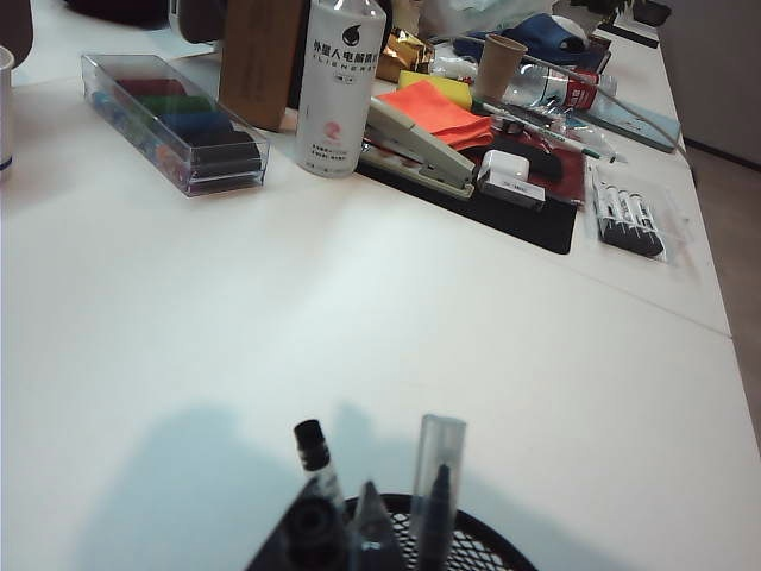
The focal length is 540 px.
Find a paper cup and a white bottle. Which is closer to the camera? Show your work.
Paper cup: pixel (503, 52), depth ~ 88.2 cm
White bottle: pixel (345, 32), depth ~ 45.3 cm
Depths: 45.3 < 88.2
Closer: white bottle
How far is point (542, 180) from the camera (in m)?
0.657
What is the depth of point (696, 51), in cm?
353.4
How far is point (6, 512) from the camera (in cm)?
21.9
